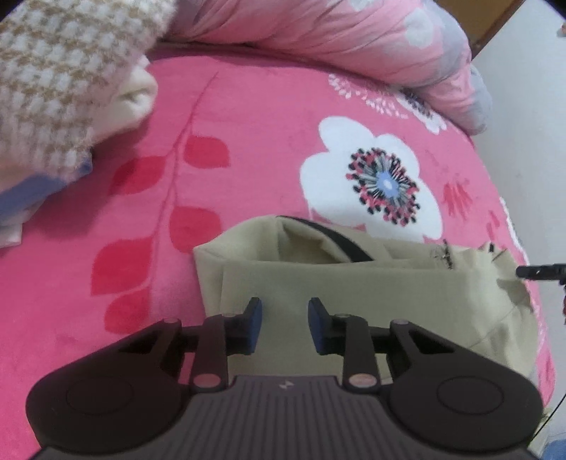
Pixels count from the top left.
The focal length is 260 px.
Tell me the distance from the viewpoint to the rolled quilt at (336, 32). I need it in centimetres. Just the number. 30.1
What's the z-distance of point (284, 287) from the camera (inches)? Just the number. 6.3
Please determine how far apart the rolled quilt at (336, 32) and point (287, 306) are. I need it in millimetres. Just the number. 395
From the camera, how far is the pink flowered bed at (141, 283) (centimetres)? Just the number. 16.7
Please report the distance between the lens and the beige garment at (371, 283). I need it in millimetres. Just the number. 173
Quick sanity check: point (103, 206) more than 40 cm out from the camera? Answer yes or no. no
